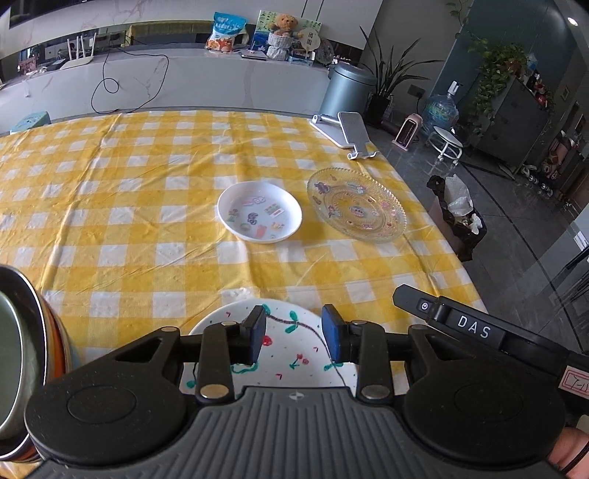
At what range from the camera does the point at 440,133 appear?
5.335 ft

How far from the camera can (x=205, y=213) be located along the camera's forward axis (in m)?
0.293

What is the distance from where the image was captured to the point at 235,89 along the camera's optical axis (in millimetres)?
1278

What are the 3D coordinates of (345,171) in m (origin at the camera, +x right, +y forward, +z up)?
(0.075, 0.401, 0.113)

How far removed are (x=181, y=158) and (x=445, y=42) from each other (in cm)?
221.2

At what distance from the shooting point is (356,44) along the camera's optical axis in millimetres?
1402

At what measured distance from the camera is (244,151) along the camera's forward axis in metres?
0.390

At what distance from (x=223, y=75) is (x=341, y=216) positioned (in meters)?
1.274

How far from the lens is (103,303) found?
195 mm

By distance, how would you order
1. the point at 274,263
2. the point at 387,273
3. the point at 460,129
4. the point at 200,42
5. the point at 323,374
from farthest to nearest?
the point at 460,129, the point at 200,42, the point at 387,273, the point at 274,263, the point at 323,374

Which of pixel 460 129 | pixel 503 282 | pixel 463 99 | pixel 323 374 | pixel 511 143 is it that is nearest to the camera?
pixel 323 374

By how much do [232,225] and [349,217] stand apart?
0.150m

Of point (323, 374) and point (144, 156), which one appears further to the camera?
point (144, 156)

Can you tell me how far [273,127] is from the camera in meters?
0.468

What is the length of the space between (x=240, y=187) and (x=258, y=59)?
1273 millimetres

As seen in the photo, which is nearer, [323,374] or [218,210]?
[323,374]

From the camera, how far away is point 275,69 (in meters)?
1.250

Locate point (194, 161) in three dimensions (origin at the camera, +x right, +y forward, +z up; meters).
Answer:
(-0.139, 0.348, 0.117)

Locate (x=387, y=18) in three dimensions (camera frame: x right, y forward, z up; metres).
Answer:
(0.604, 1.264, 1.491)

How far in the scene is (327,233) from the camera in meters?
0.321

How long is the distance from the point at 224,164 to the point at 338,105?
119.9 cm

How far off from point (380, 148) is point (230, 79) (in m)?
0.932

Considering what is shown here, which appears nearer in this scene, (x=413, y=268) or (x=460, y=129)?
(x=413, y=268)
